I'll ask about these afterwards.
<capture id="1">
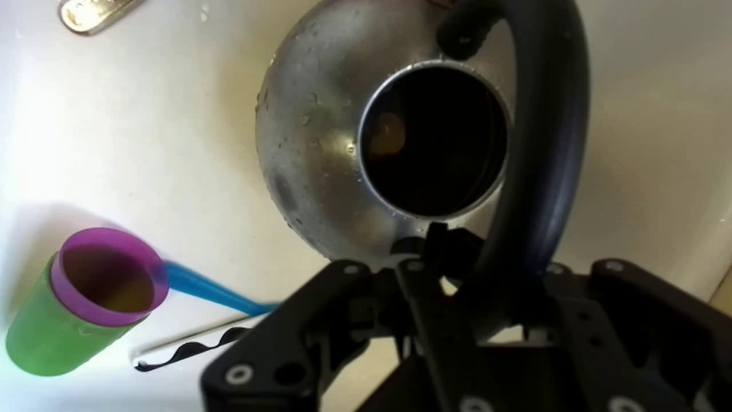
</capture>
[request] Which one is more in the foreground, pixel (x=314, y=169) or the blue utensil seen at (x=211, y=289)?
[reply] pixel (x=314, y=169)
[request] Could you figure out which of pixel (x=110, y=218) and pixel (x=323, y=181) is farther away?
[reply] pixel (x=110, y=218)
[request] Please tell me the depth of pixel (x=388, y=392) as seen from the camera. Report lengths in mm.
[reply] 83
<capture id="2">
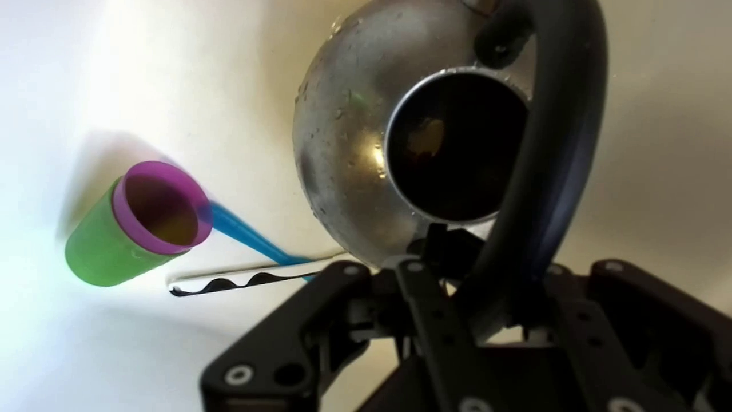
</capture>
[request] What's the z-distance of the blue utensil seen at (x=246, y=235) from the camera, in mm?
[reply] 390
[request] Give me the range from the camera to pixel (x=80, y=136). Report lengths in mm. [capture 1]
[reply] 300
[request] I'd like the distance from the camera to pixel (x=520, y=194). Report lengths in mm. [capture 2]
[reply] 106
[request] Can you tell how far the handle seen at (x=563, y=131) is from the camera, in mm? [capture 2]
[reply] 100
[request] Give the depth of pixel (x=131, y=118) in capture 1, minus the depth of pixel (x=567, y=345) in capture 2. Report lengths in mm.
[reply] 216
